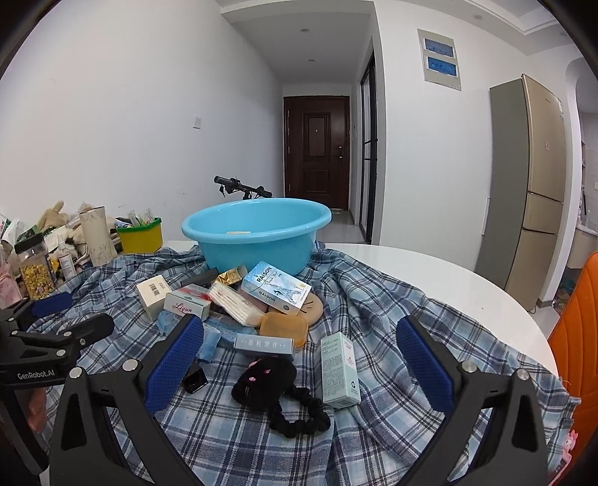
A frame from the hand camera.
Between the plaid cloth near (377, 310) and the point at (215, 220), the one lying at greater depth is the point at (215, 220).
The distance from the Raison box near (276, 286) to the plaid cloth near (377, 310) is 148 mm.
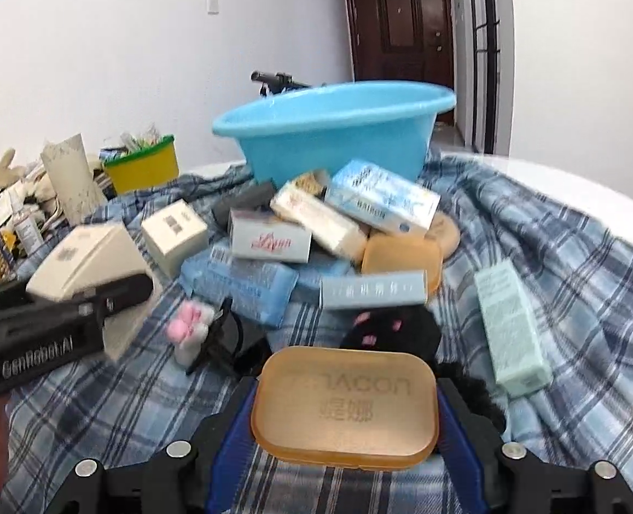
Between the amber rounded plastic case near (344, 406) and the plaid cloth near (618, 315), the one lying at greater depth is the plaid cloth.
The distance from the point at (182, 51) to the plaid cloth near (618, 315) is 1410 mm.
